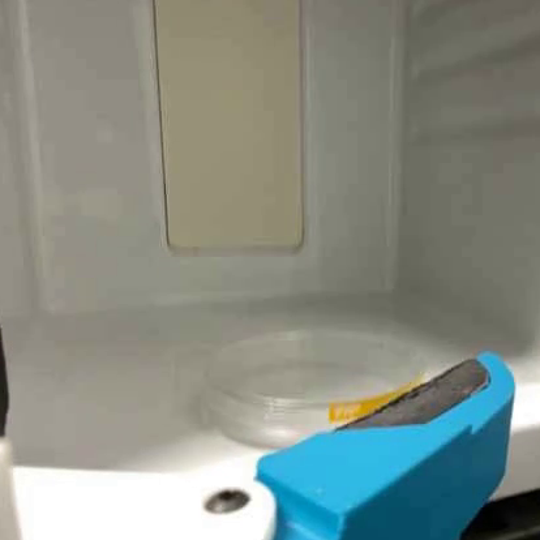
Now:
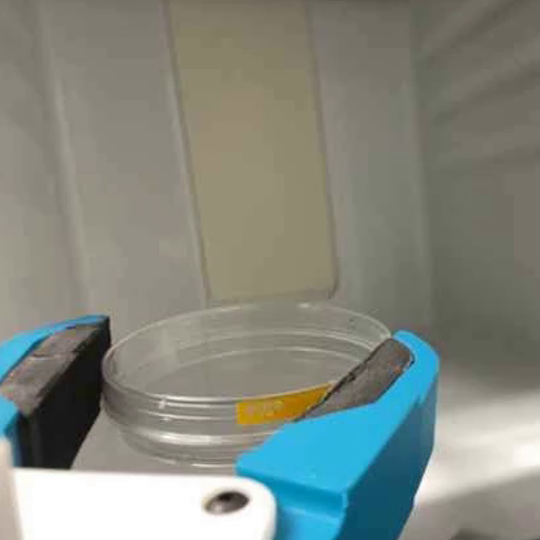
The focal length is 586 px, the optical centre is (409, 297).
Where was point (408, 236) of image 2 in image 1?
[379, 198]
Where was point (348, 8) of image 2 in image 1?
out of view
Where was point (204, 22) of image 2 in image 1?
out of view
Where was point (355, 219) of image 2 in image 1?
[328, 173]
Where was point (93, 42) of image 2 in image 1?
out of view
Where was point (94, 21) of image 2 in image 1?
out of view
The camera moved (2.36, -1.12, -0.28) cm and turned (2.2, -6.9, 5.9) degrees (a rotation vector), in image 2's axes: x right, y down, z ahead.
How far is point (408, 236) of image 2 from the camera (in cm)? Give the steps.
Match in image 1: (379, 198)
Lens distortion: small
Without the rotation = (379, 198) rotated by (-2.2, 6.9, -5.9) degrees = (441, 221)
Shift in x = 441 - 408 = 33 px
Pixels from centre = 441 - 409 = 32 px
Depth = (focal length × move right - pixels from centre × move ahead) / shift = (586 × 2.36 - 32 × (-0.28)) / 33 = (1382.96 - (-8.96)) / 33 = 1391.92 / 33 = 42.2 cm
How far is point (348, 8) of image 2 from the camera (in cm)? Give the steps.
Match in image 1: out of view, so can't triangulate
Depth ≈ 39.6 cm
